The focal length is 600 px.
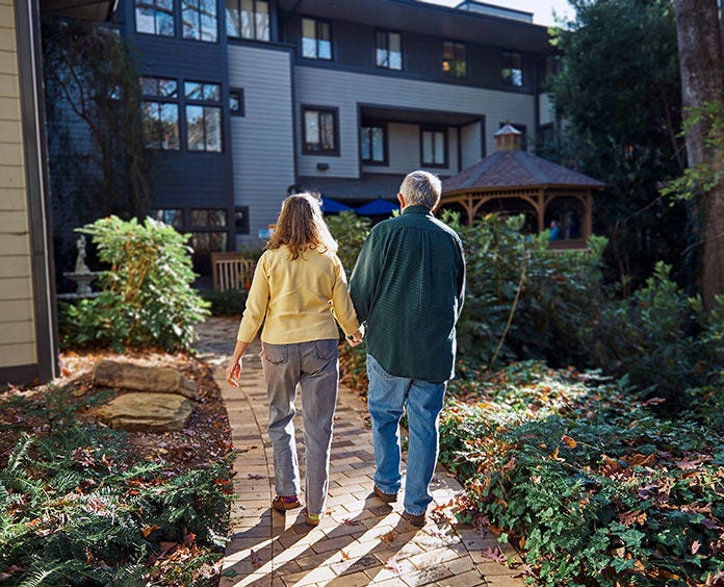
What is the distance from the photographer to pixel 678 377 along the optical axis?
6.64 m

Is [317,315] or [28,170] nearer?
[317,315]

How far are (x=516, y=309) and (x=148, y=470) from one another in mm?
4638

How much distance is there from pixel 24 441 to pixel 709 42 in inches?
409

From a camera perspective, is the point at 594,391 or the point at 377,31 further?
the point at 377,31

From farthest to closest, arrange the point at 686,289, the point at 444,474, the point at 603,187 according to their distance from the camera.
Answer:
1. the point at 603,187
2. the point at 686,289
3. the point at 444,474

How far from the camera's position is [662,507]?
8.48ft

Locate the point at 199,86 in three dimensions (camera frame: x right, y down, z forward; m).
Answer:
(-4.32, -5.48, 16.06)

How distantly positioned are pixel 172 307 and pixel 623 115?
43.2 feet

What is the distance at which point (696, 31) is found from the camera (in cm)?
925

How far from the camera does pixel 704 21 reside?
361 inches

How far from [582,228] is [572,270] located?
9006mm

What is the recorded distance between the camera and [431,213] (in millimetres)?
3285

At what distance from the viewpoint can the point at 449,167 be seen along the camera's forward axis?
2192cm

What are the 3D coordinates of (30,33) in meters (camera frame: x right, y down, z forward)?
(-3.23, -2.53, 5.89)

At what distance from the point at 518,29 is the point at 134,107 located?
13.3 m

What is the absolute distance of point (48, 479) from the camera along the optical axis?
121 inches

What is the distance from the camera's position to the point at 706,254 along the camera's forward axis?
9.90 meters

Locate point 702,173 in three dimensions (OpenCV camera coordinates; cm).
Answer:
(399, -141, 709)

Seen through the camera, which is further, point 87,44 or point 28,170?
point 87,44

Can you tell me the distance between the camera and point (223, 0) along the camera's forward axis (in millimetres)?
15984

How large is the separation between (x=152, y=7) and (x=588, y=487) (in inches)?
641

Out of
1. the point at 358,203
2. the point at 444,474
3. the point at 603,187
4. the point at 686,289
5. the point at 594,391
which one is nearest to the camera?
the point at 444,474
